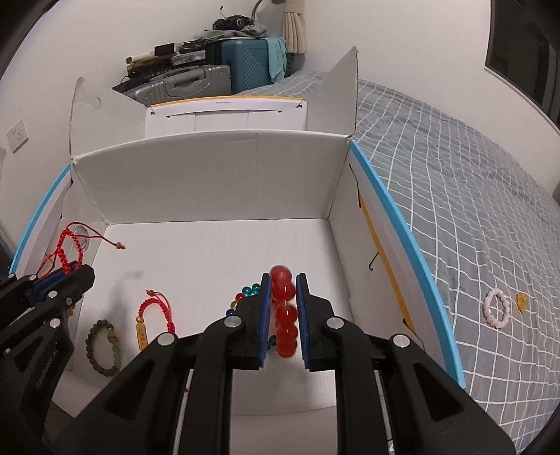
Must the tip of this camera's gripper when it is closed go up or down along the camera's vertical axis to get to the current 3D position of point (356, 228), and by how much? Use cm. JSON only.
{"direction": "up", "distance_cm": 3.6}

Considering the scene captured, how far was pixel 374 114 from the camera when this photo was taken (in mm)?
683

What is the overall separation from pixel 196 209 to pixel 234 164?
0.262 ft

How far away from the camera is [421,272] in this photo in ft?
0.350

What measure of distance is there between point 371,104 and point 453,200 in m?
0.572

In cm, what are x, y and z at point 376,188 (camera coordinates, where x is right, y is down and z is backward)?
(7.0, -3.1, -15.5)

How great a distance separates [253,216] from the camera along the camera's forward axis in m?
0.268

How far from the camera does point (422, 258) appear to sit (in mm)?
111

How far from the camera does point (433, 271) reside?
23.9 cm

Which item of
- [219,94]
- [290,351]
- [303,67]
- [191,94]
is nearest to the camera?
[290,351]

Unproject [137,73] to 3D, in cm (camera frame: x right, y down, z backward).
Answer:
(-53.5, -55.5, -47.9)

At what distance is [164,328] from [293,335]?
0.462 feet

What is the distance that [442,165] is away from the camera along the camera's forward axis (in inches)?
20.05

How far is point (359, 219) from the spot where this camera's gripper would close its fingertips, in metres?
0.099

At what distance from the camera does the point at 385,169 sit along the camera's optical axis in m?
0.412

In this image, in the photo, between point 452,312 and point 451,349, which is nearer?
point 451,349

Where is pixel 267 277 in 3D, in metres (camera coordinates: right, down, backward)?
(-0.010, 0.026, -0.113)

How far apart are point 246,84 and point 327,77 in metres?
0.702

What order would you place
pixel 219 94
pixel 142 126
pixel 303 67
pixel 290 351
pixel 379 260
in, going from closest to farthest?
pixel 290 351 < pixel 379 260 < pixel 142 126 < pixel 219 94 < pixel 303 67

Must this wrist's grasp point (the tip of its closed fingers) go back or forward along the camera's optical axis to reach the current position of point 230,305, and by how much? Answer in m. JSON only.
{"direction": "forward", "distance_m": 0.068}

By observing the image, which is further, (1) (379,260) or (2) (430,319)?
(1) (379,260)

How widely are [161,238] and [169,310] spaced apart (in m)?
0.098

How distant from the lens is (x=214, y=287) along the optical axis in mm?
209

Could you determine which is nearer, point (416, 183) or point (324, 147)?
point (324, 147)

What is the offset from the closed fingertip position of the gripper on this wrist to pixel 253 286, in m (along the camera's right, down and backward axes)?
(-0.035, 0.023, -0.083)

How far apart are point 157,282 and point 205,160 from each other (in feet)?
0.466

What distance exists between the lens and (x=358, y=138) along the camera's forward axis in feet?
1.711
